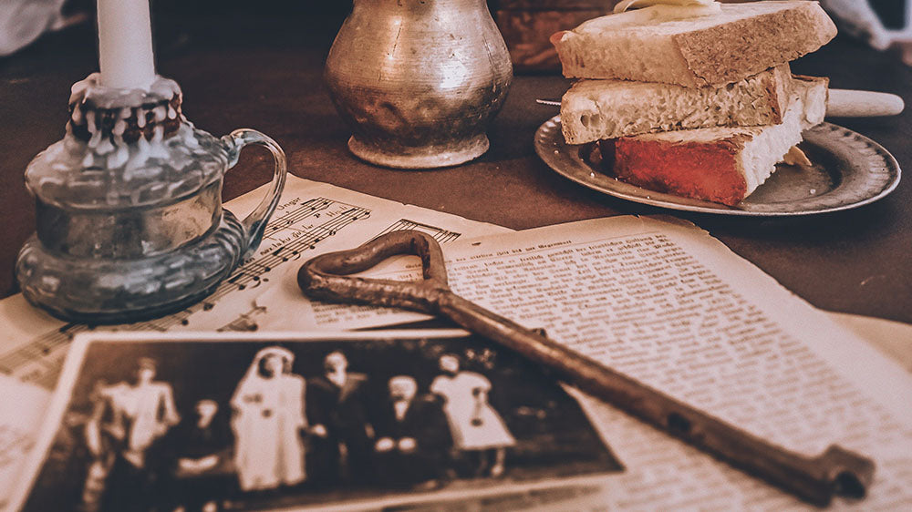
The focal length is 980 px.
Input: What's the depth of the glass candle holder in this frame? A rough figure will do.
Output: Roughly 12 in
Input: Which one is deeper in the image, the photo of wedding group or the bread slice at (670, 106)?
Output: The bread slice
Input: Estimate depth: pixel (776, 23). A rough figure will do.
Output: Roughly 16 in
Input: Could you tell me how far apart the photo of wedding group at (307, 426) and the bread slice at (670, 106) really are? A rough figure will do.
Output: Roughly 9 in
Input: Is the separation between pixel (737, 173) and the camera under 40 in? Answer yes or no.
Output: Yes
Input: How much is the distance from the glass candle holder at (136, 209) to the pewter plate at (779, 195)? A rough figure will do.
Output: Roughly 10 in
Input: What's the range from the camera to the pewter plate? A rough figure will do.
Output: Roughly 16 in
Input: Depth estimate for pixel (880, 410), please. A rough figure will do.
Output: Roughly 11 in
